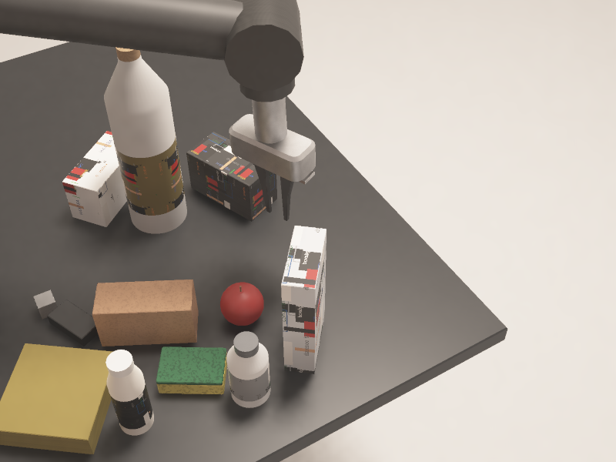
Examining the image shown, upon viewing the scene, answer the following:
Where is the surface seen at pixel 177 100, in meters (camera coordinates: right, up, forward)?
(-0.238, 0.238, 1.477)

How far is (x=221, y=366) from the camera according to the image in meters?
1.045

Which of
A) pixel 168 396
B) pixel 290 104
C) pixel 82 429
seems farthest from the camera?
pixel 290 104

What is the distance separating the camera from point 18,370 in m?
1.031

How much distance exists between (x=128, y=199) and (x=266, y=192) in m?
0.235

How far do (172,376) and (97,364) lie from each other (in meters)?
0.099

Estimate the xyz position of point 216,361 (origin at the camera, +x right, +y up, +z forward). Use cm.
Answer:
(-11.9, -17.0, 105.0)

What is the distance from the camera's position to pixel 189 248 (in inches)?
48.24

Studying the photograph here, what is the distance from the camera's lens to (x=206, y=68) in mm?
1544

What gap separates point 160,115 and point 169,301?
0.254 metres

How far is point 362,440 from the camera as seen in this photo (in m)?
1.813

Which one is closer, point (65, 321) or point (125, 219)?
point (65, 321)

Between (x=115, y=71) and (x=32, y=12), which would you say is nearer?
(x=32, y=12)

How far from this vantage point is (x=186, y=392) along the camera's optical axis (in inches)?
41.13

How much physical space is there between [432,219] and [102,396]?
144.2cm

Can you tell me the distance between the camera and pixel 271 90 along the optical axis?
3.083 feet

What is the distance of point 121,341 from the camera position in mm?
1094
